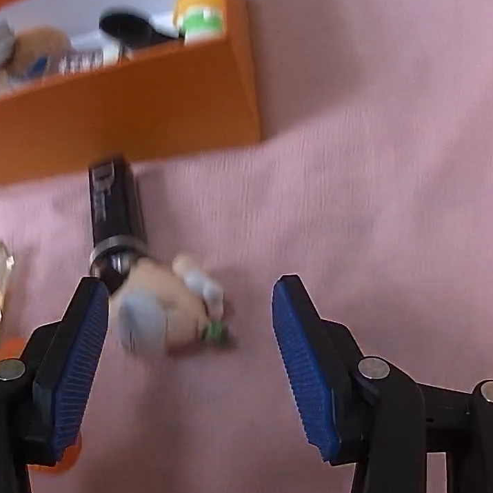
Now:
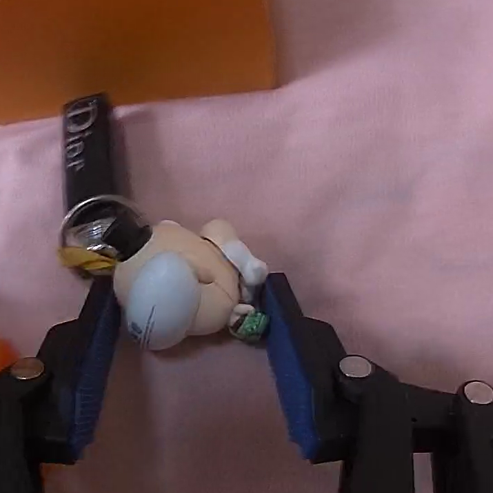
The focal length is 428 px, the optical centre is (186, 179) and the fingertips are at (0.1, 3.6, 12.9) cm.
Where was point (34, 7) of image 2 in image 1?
[60, 96]
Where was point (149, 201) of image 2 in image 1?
[159, 242]
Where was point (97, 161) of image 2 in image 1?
[117, 211]
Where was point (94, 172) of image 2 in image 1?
[114, 221]
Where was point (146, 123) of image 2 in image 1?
[156, 178]
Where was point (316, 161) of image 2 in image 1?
[293, 202]
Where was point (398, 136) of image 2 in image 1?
[360, 179]
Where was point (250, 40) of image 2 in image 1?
[235, 110]
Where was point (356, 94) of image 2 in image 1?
[326, 144]
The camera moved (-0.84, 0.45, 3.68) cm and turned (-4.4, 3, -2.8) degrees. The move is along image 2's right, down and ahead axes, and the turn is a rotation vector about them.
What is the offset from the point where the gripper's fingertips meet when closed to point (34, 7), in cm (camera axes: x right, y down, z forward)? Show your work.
Match in image 1: (60, 96)
Lens distortion: too large to triangulate
Depth ≈ 12.2 cm
Right of the camera ≈ -4.9 cm
Down from the camera ≈ -5.5 cm
From the fingertips = (right, down, depth) − fingertips = (-4.9, -5.5, 12.2) − (0.1, 3.6, 12.9) = (-5.0, -9.1, -0.7) cm
Between the fingers? no
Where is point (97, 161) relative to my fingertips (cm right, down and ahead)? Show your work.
Match in image 1: (117, 211)
Lens distortion: too large to triangulate
Depth ≈ 13.8 cm
Right of the camera = (x − centre x) × depth ÷ focal length = (97 − 186) × 13.8 ÷ 428 = -2.9 cm
Down from the camera = (y − centre y) × depth ÷ focal length = (161 − 179) × 13.8 ÷ 428 = -0.6 cm
From the fingertips = (right, down, depth) − fingertips = (-2.9, -0.6, 13.8) − (0.1, 3.6, 12.9) = (-3.0, -4.2, 0.9) cm
Between the fingers? no
